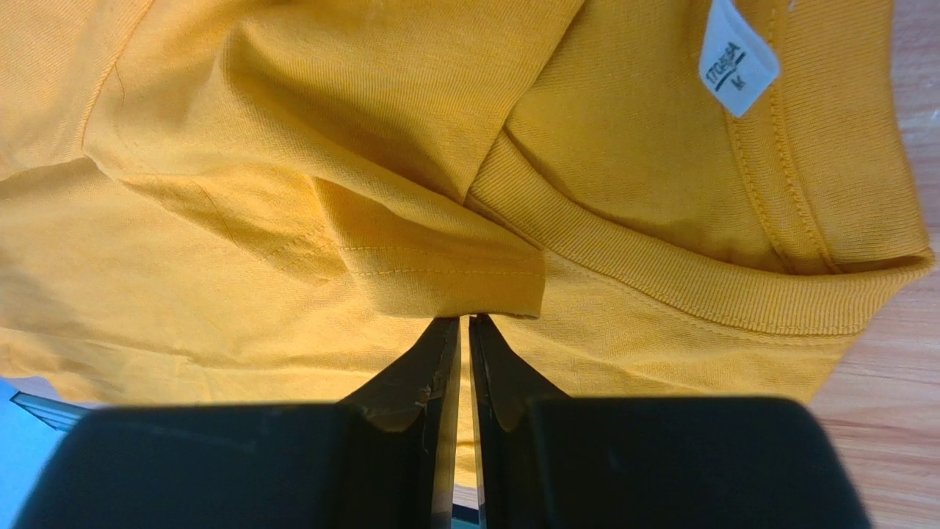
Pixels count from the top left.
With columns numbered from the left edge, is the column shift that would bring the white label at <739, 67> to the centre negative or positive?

Negative

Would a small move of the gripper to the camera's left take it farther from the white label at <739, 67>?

Yes

